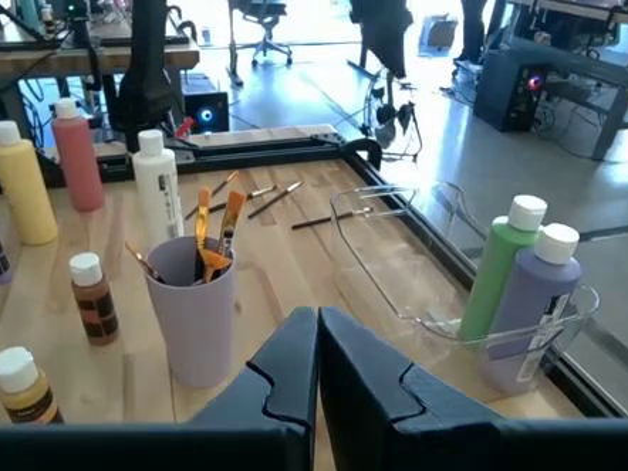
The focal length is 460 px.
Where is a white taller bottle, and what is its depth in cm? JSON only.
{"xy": [152, 161], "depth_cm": 52.7}
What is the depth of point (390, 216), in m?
0.707
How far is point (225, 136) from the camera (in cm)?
92.2
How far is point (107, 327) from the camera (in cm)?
47.2
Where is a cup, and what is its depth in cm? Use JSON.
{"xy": [193, 307], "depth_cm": 37.8}
